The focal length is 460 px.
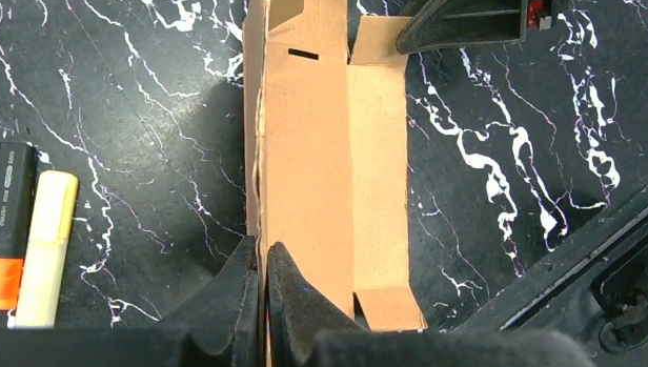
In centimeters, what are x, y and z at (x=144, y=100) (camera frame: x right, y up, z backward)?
(-12.5, 5.8, -30.5)

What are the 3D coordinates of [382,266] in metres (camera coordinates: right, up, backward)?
(0.043, -0.064, -0.353)

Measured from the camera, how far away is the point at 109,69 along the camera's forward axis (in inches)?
11.73

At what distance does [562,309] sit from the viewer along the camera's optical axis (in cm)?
42.2

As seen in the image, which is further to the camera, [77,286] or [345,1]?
[345,1]

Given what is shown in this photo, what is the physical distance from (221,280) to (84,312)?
241 millimetres

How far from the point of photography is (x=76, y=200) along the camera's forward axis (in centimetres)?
28.8

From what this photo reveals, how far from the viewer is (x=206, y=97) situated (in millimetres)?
320

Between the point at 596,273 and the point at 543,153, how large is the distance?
0.12m

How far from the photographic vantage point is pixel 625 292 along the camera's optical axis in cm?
43.7

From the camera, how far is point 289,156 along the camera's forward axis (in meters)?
0.31

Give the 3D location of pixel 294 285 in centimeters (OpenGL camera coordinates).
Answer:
(-0.7, -2.3, -10.1)

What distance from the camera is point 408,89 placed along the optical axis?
0.37 metres

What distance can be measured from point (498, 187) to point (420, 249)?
8.8 centimetres

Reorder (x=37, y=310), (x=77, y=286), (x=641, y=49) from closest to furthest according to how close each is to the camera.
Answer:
(x=37, y=310), (x=77, y=286), (x=641, y=49)

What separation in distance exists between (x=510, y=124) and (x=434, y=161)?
79 mm

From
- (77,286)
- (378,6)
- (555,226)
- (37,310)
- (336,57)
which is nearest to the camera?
(37,310)

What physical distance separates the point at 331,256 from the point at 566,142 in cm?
24.4

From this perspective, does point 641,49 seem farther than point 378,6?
Yes

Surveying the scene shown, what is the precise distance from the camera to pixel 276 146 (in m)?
0.30

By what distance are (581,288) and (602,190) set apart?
0.294ft

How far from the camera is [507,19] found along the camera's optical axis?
316mm

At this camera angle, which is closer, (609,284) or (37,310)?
(37,310)
